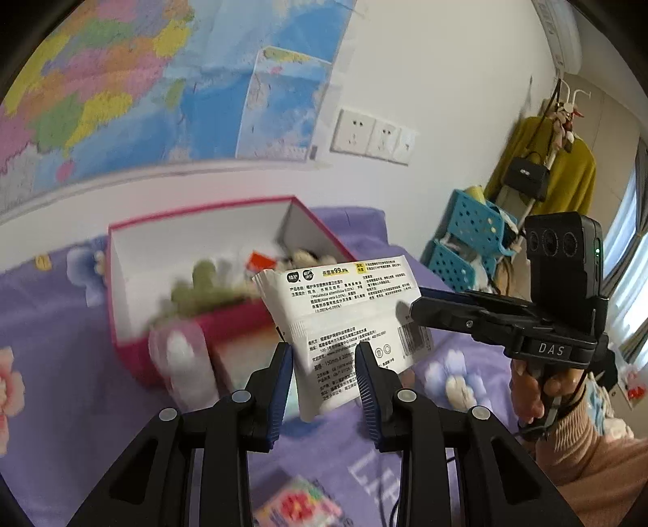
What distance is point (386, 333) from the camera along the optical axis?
14.9cm

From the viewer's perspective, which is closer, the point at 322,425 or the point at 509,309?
the point at 509,309

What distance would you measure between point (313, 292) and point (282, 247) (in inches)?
12.10

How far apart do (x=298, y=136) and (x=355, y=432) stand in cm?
43.7

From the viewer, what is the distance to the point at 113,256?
215mm

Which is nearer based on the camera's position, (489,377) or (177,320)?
(177,320)

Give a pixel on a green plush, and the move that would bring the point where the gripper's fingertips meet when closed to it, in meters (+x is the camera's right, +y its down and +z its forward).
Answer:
(199, 284), offset (-0.126, -0.035, 0.096)

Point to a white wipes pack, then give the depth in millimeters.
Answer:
[344,312], 141 millimeters

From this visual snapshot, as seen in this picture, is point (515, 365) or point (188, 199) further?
point (188, 199)

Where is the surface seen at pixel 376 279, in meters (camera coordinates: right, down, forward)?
(0.034, -0.003, 0.161)

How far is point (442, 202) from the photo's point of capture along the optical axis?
30.36 inches

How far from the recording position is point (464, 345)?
36.6 centimetres

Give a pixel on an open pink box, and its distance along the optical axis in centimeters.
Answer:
(236,320), 21.3 centimeters

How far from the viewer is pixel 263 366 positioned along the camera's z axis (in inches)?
8.30

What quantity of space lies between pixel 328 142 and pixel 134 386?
47.4cm

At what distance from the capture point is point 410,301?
0.543 feet

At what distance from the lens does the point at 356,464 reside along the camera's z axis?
0.681ft

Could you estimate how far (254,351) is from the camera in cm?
22.1

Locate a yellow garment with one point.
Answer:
[575, 170]

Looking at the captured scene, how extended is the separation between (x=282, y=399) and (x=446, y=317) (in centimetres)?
10.8

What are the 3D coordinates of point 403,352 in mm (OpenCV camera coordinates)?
(50, 43, 151)
